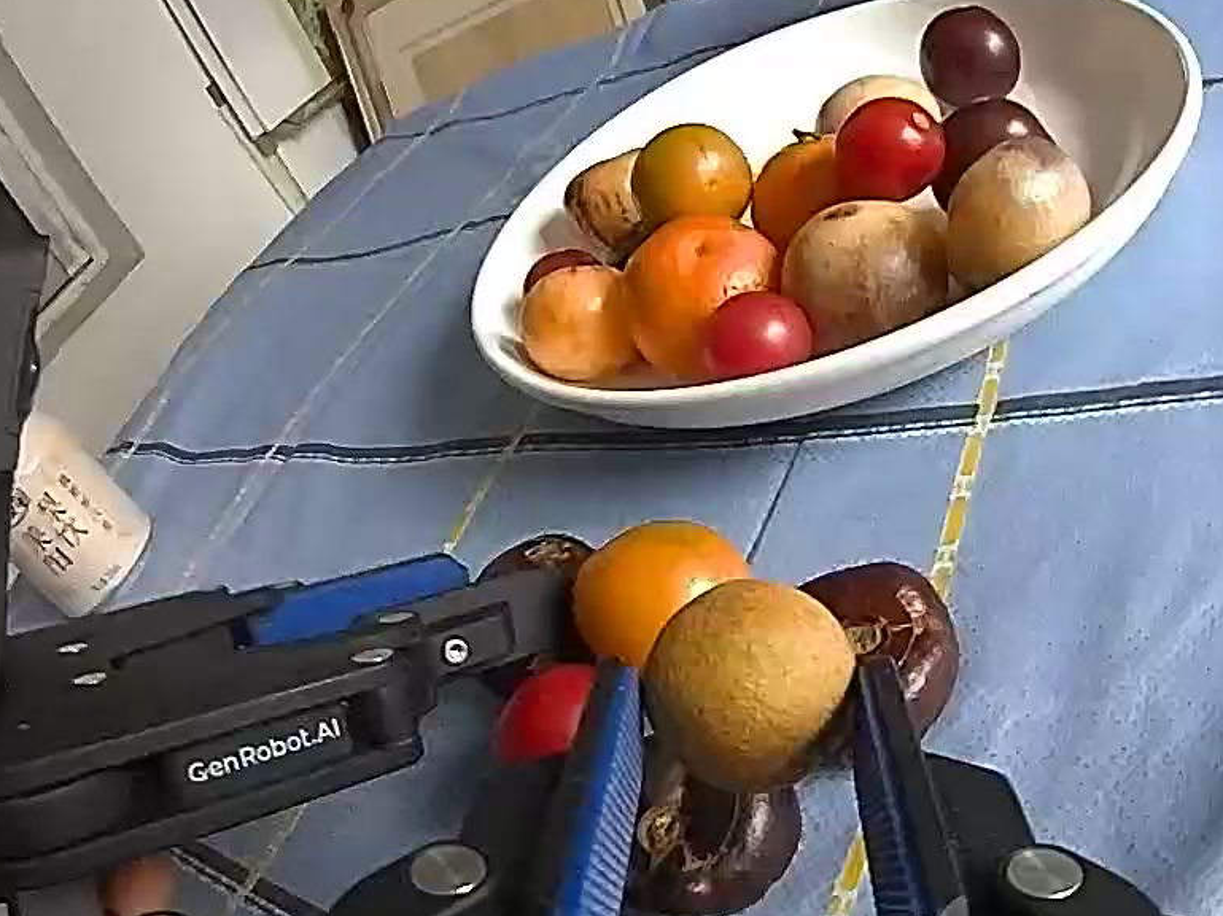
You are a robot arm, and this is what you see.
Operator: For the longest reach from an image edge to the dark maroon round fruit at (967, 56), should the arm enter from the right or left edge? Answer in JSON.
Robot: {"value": "left"}
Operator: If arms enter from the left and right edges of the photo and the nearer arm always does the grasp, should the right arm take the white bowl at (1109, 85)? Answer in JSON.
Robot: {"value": "yes"}
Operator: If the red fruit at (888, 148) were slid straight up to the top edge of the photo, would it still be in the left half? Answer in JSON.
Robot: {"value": "no"}
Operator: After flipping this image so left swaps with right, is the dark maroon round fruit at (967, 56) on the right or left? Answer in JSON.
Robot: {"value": "left"}
